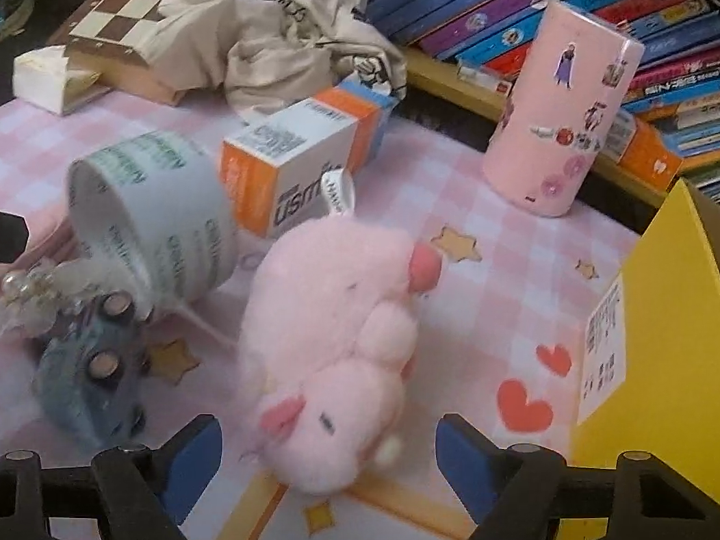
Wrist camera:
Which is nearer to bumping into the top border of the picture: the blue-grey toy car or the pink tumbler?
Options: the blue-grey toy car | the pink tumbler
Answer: the pink tumbler
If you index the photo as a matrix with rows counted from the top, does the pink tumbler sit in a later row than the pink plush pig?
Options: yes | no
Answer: no
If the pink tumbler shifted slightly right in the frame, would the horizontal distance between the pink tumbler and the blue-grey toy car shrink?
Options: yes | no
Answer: no
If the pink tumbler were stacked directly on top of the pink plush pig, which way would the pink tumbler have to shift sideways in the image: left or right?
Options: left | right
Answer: left
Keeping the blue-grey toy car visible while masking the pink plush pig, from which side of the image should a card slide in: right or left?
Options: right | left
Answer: right
